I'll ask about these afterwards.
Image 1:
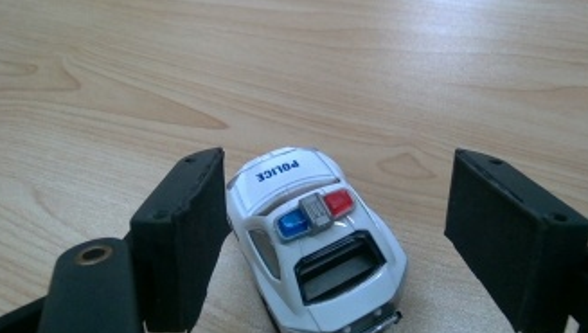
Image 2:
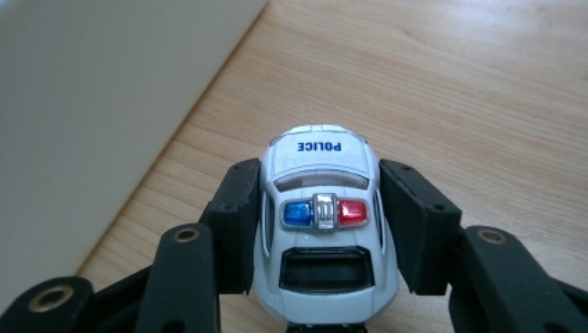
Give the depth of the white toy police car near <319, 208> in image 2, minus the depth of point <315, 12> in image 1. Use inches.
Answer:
-4.6 inches
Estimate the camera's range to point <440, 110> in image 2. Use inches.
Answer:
5.9 inches
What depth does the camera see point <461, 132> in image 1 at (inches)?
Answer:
6.1 inches
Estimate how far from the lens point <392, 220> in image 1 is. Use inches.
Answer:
5.4 inches
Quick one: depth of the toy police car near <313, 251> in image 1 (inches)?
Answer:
3.9 inches
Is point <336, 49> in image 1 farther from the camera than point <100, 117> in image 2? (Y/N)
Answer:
Y
